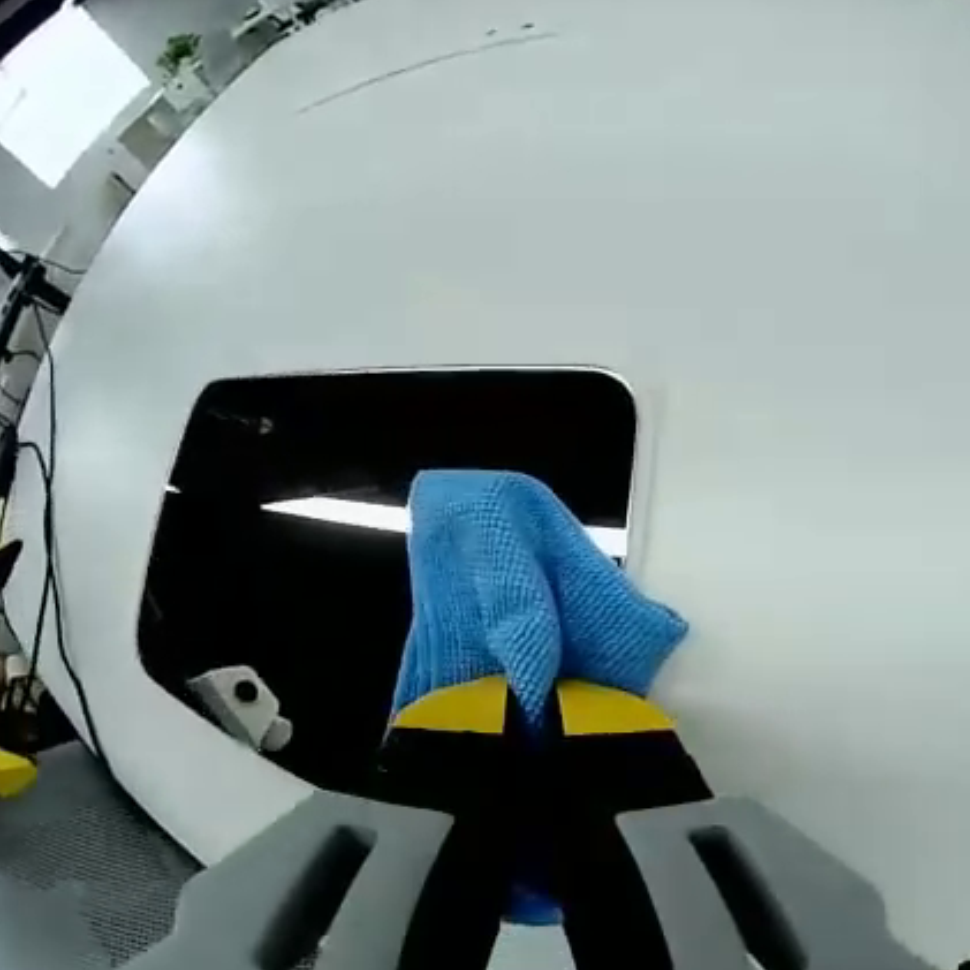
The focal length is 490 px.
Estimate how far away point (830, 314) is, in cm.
13.5
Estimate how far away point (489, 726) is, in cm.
8.2
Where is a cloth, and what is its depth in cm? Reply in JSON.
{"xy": [521, 600], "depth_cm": 10.5}
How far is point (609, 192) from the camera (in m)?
0.183
